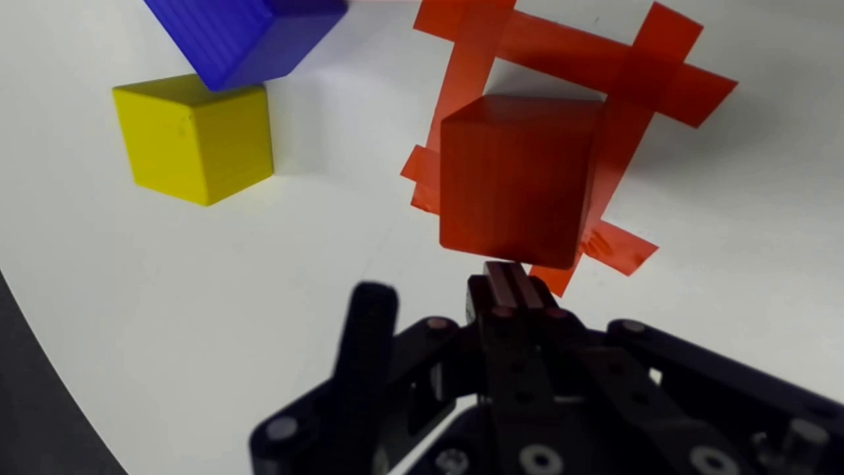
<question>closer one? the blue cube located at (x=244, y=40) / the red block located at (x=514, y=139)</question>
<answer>The red block.</answer>
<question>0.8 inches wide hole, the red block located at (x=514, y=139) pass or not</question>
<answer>No.</answer>
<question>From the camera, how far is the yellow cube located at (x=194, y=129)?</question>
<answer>Approx. 7.8 inches.</answer>
